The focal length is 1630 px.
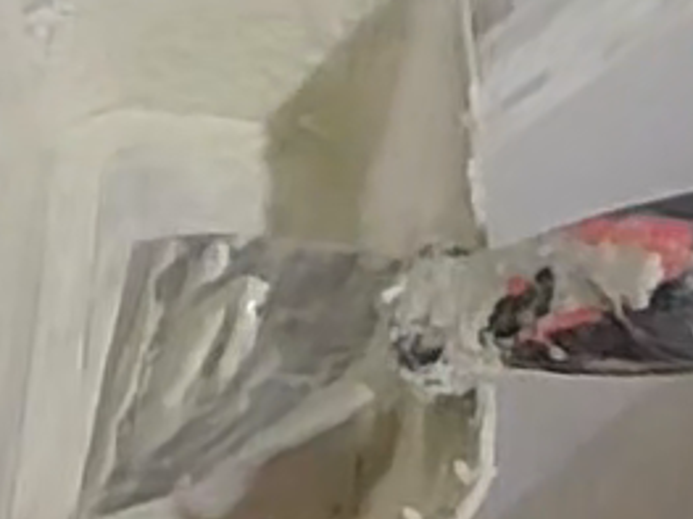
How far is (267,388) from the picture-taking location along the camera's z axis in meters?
0.359

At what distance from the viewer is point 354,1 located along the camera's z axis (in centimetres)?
41.9

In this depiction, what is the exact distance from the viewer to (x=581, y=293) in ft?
0.975

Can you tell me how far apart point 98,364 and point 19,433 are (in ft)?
0.083

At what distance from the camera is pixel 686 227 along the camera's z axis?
0.287 meters

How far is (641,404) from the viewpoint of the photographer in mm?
1786

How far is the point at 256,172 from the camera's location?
440mm

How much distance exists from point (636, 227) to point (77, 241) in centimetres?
18.0

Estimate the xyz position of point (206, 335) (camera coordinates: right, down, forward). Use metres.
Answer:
(-0.033, 0.018, 0.382)

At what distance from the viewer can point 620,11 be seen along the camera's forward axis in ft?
2.463

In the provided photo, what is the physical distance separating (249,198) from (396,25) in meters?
0.063

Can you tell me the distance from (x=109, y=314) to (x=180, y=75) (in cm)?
7.1

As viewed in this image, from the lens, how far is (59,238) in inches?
16.82

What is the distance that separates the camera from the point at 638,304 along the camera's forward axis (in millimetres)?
289

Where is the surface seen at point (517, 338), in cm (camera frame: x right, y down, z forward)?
(3.3, 1.5, 31.0)

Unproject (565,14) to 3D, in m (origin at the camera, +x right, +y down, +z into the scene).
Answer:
(0.096, -0.108, 0.710)

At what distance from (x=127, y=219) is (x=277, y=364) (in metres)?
0.088

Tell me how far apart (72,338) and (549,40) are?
36.2 centimetres
